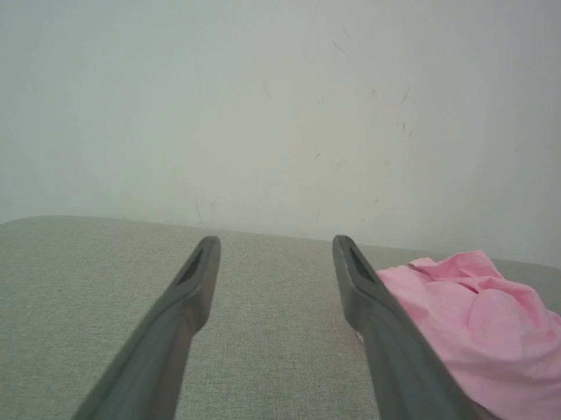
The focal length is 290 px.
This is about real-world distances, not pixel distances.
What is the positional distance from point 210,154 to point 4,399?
1.485ft

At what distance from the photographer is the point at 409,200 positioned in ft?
2.110

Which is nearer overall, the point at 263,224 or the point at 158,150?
the point at 158,150

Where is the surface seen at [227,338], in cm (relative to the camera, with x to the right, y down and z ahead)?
(-4.8, 11.6, 26.6)

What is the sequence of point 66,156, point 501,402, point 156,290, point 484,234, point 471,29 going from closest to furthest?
point 501,402 → point 156,290 → point 471,29 → point 66,156 → point 484,234

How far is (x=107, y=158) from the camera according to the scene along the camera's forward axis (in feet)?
1.862

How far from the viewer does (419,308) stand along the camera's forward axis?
251 millimetres

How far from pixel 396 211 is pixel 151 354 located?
0.660m

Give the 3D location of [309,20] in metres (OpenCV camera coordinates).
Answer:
(0.049, -0.326, 0.482)

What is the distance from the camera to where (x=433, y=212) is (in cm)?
66.0

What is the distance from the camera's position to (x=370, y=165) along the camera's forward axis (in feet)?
1.976

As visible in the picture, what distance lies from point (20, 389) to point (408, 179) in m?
0.653

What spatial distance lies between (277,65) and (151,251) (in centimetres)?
37.7

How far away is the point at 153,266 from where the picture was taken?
1.155 ft

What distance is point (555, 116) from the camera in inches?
22.73

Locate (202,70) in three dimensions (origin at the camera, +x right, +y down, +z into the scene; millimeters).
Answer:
(-139, -249, 508)

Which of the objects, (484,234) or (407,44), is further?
(484,234)

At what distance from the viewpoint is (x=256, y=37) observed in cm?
49.0

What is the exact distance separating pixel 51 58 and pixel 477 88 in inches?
30.90

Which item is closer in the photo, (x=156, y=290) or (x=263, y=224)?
(x=156, y=290)

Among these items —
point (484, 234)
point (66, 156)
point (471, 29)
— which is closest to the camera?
point (471, 29)

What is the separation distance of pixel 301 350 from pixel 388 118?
0.470 meters

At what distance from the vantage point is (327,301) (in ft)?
1.080
